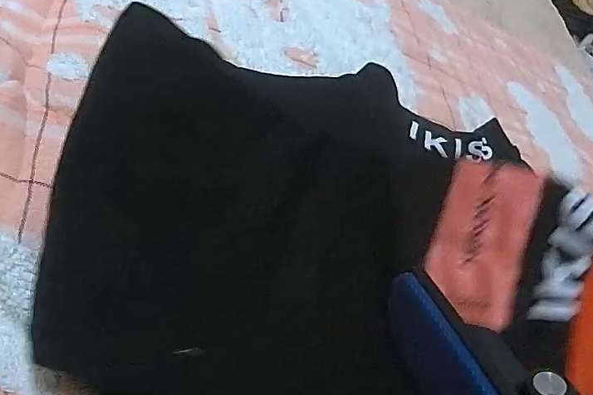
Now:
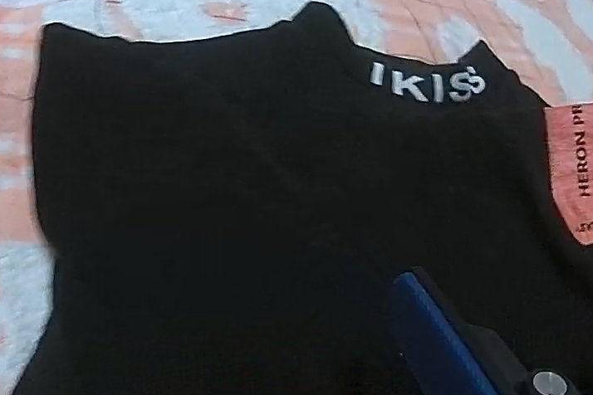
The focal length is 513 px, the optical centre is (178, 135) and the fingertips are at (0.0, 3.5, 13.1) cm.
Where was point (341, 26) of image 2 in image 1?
[393, 87]
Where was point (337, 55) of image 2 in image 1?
[385, 108]
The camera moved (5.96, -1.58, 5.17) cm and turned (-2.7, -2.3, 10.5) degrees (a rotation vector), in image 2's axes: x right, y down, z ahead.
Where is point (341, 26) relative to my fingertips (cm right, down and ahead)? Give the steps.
Same point in image 1: (393, 87)
Lens distortion: too large to triangulate
Estimated depth ≈ 27.4 cm
Right of the camera ≈ 9.2 cm
Down from the camera ≈ -6.1 cm
From the fingertips = (right, down, depth) − fingertips = (9.2, -6.1, 27.4) − (0.0, 3.5, 13.1) = (9.2, -9.6, 14.3) cm
Would the fingertips close on that exact spot? no
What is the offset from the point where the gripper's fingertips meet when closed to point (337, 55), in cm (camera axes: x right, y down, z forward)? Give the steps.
Same point in image 1: (385, 108)
Lens distortion: too large to triangulate
Estimated depth ≈ 26.5 cm
Right of the camera ≈ 8.6 cm
Down from the camera ≈ -4.4 cm
From the fingertips = (right, down, depth) − fingertips = (8.6, -4.4, 26.5) − (0.0, 3.5, 13.1) = (8.6, -7.9, 13.4) cm
Would the fingertips close on that exact spot? no
